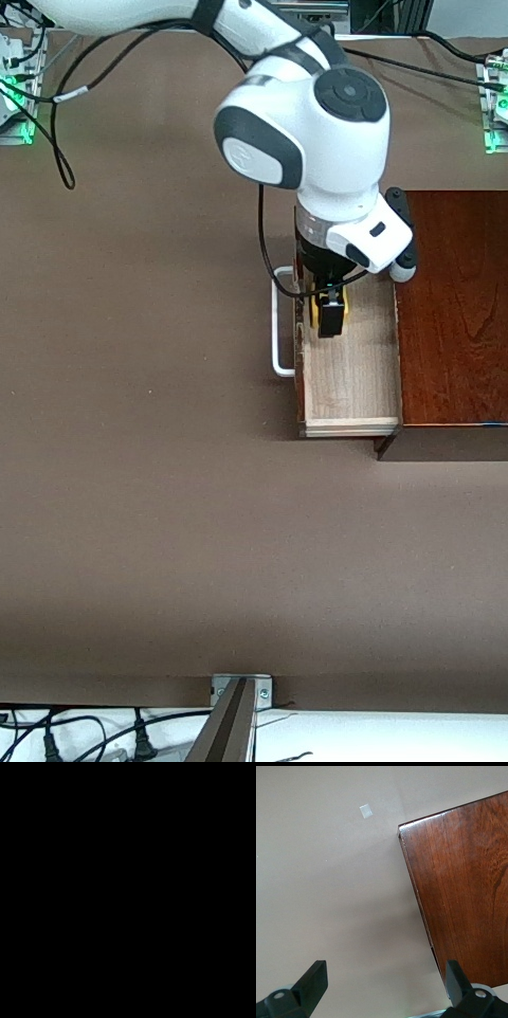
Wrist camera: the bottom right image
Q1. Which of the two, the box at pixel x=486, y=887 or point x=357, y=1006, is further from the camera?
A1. point x=357, y=1006

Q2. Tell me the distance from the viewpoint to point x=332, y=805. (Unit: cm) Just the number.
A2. 52.1

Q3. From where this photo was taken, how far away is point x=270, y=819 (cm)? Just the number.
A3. 53.7

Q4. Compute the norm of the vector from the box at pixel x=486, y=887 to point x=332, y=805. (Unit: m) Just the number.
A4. 0.412

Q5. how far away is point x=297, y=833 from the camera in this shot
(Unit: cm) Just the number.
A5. 54.0

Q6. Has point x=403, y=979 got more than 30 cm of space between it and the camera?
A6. yes

